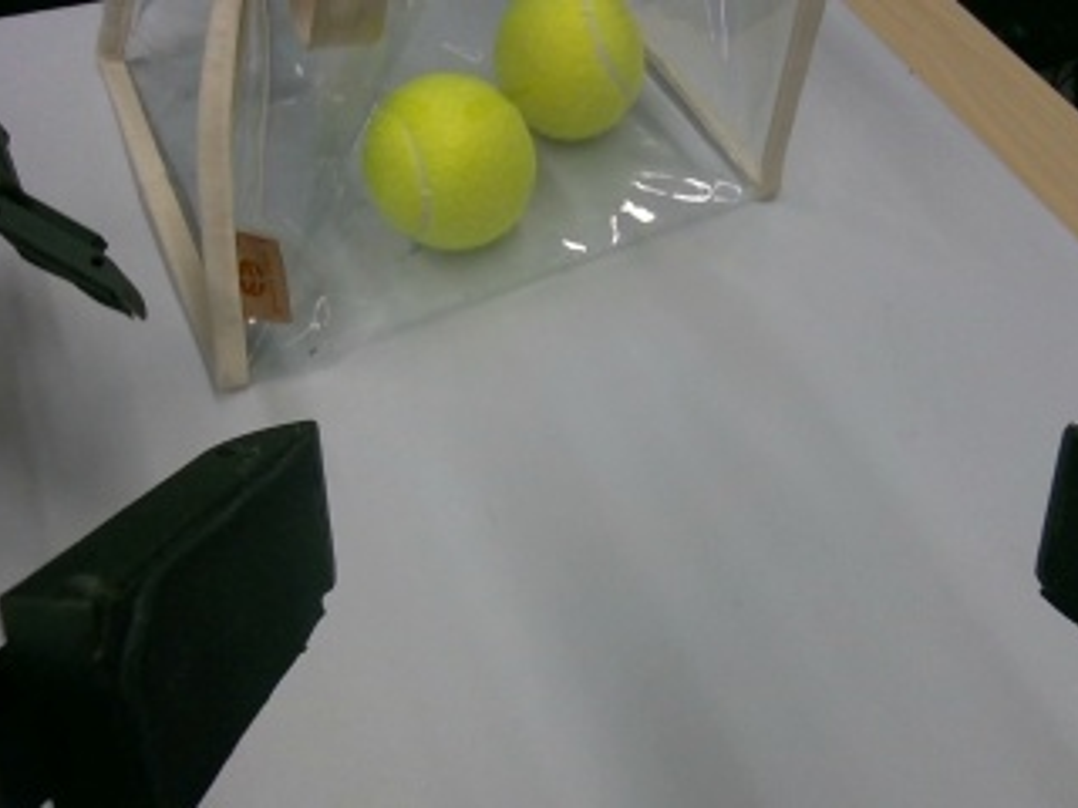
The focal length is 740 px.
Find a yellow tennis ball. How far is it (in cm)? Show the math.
Pixel: (446, 153)
Edge pixels: (387, 100), (511, 224)
Apparent span = sqrt((511 - 387)^2 + (224 - 100)^2) = 175 px
True span: about 6.4 cm
Depth = focal length * true span / apparent span = 740 * 6.4 / 175 = 27.1 cm
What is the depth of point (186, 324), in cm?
28.7
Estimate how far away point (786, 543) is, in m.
0.26
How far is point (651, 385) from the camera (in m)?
0.29
